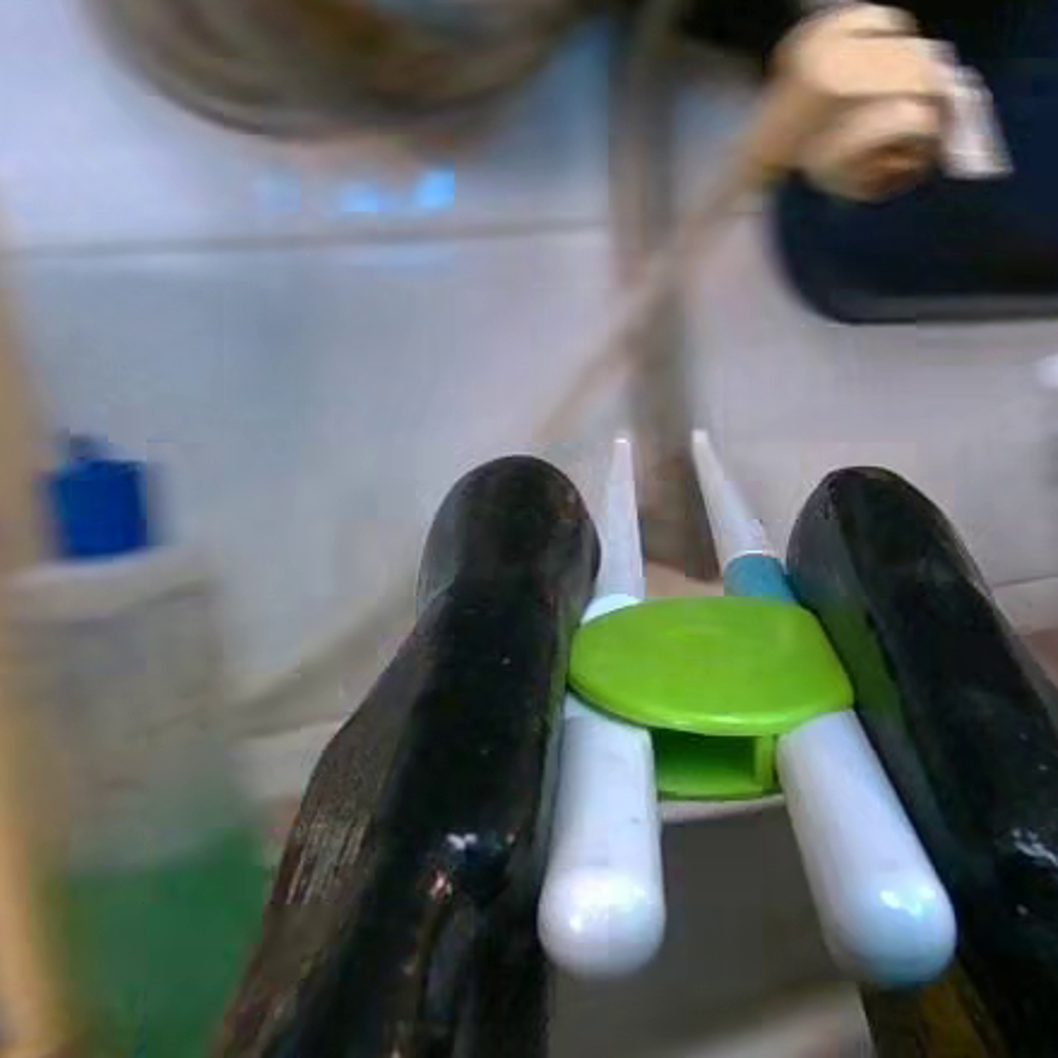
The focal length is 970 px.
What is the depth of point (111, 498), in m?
0.281
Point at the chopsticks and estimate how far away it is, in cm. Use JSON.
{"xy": [614, 828], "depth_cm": 6.5}
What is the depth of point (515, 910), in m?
0.059
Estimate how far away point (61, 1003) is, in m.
0.288
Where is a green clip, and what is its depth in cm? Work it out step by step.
Pixel: (710, 664)
Endpoints: (580, 698), (852, 698)
Apparent size = 852 - 580 = 272 px
True size: about 2.2 cm
Distance from the camera = focal length * true size / apparent size = 970 * 2.2 / 272 = 7.8 cm
